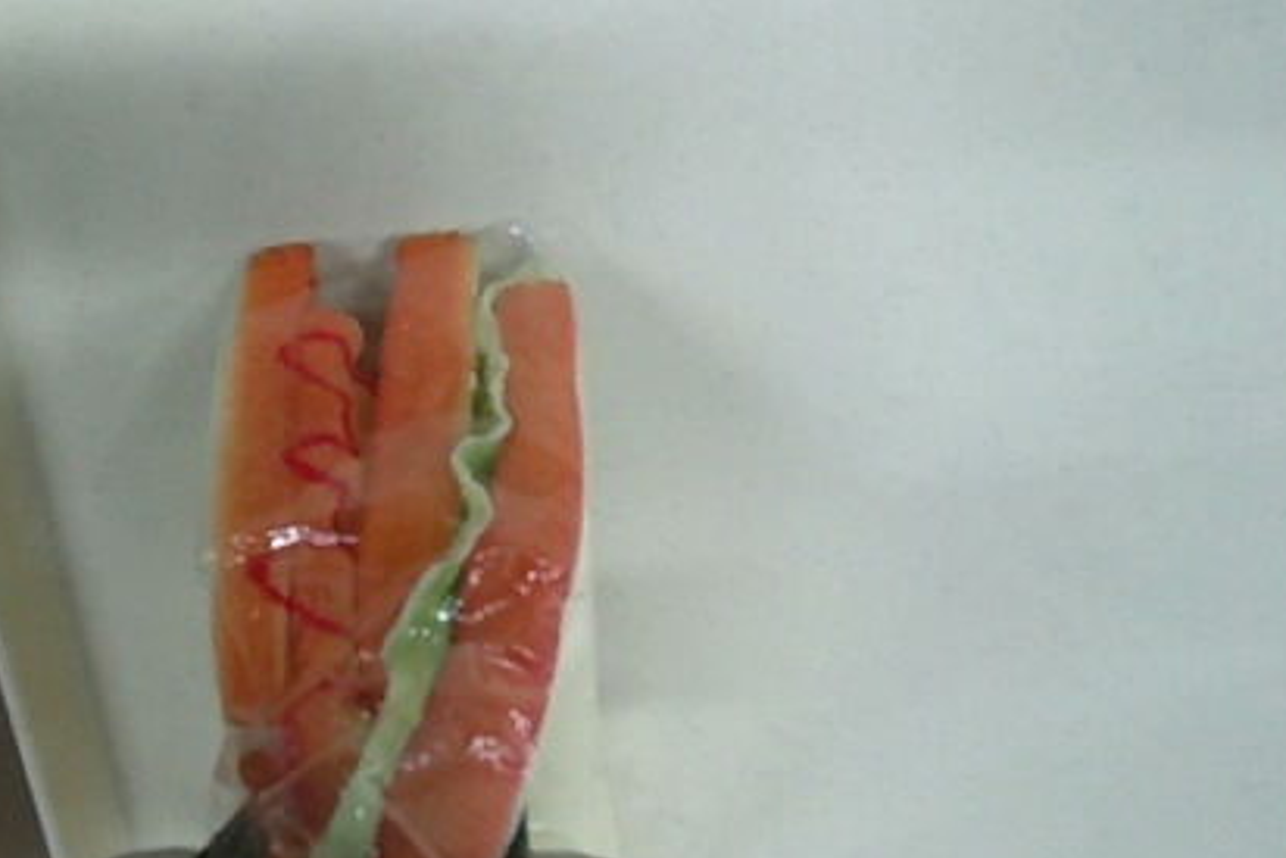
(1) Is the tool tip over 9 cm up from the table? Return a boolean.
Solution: False
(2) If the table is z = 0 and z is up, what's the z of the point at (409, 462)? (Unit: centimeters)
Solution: ~4.8 cm
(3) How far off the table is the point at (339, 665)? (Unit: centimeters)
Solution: ~7.3 cm
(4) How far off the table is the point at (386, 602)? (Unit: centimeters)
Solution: ~6.7 cm
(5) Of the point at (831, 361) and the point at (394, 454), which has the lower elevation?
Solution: The point at (831, 361)
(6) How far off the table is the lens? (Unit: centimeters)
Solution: ~19.0 cm
